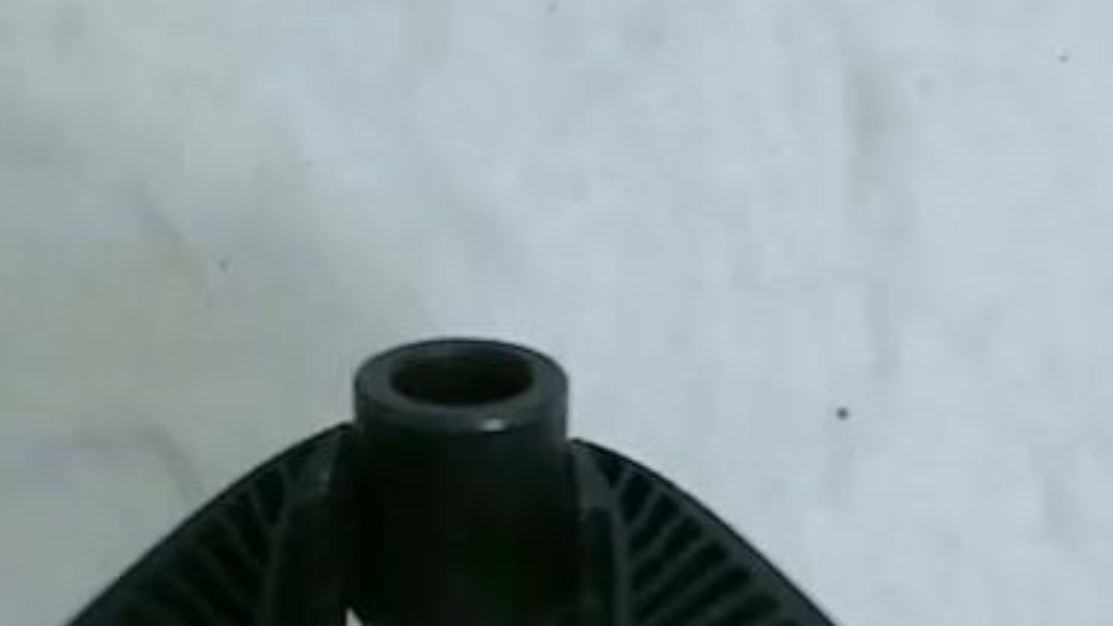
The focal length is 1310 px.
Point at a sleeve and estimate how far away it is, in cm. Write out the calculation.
Position in the image: (461, 560)
Opposite edges: (354, 562), (587, 552)
Size in pixels = sqrt((587 - 354)^2 + (562 - 552)^2) = 233 px
Real size ≈ 2.1 cm
Depth = focal length * real size / size in pixels = 1310 * 2.1 / 233 = 11.8 cm
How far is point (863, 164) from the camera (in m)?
0.149
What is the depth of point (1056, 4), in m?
0.148
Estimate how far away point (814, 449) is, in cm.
15.1
